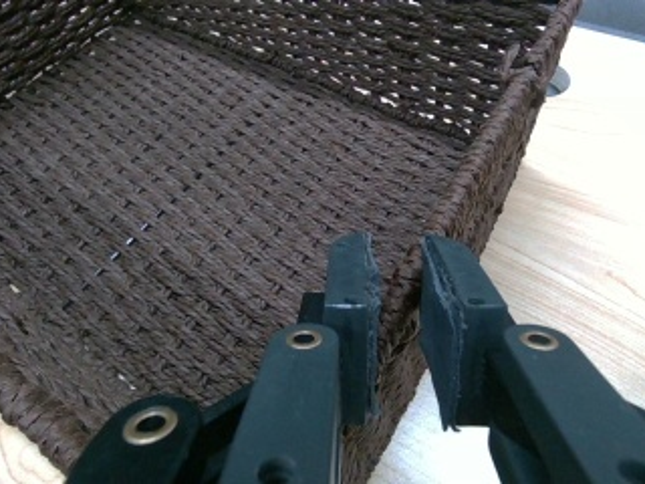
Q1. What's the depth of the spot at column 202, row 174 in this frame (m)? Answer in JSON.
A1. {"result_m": 0.288}

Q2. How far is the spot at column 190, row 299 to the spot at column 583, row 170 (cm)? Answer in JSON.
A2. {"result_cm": 25.5}

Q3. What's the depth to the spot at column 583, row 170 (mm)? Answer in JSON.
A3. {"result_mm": 273}

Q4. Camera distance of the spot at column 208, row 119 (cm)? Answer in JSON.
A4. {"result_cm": 31.5}

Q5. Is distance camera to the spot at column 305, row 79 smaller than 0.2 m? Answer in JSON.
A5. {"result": false}

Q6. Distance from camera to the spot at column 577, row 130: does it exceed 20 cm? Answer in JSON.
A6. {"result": true}

